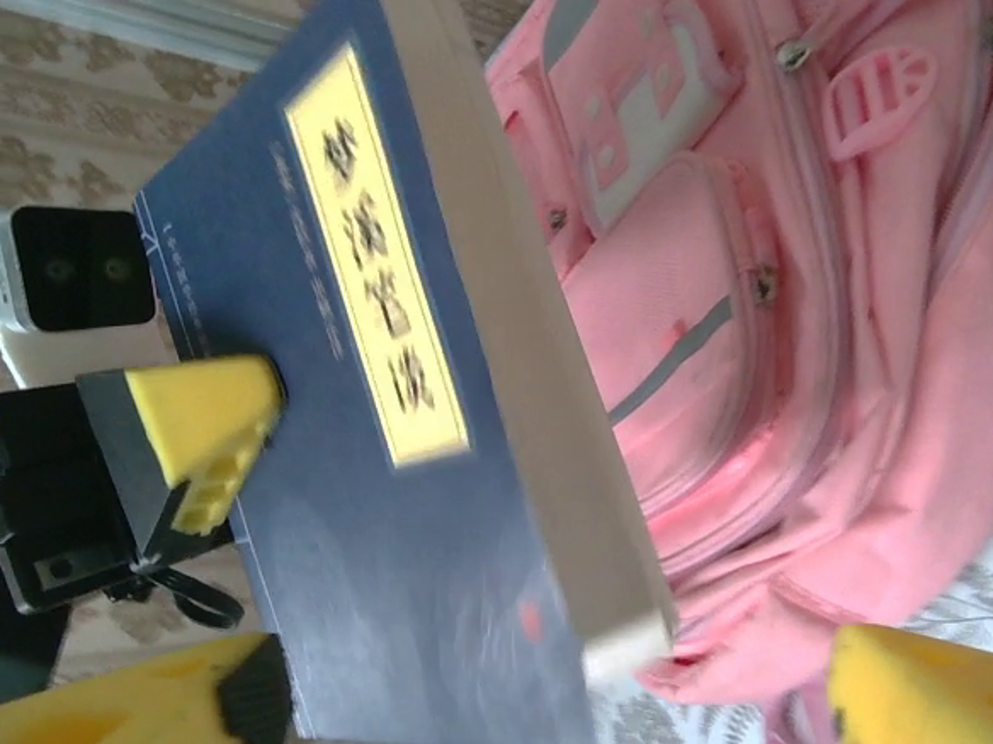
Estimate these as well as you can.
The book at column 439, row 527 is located 0.07 m from the end effector's fingertips.
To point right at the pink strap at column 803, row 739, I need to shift 0.11 m right and 0.19 m down.
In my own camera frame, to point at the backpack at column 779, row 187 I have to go up.
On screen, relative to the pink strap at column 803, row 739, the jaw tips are higher.
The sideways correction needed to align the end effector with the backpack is 0.09 m right.
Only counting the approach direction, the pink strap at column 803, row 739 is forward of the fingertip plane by 0.13 m.
